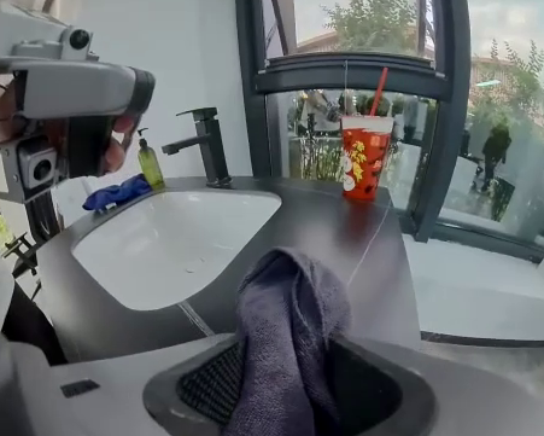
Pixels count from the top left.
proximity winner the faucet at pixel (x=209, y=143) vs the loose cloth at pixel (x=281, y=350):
loose cloth
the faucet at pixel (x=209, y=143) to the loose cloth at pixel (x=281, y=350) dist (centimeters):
43
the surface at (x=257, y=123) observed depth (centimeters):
78
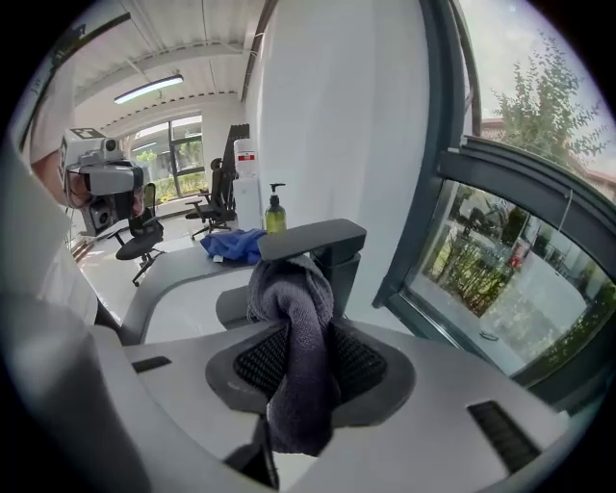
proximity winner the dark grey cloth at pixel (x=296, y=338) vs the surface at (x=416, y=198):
dark grey cloth at pixel (x=296, y=338)
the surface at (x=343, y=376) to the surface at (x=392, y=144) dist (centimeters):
38
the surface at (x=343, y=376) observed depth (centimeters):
8
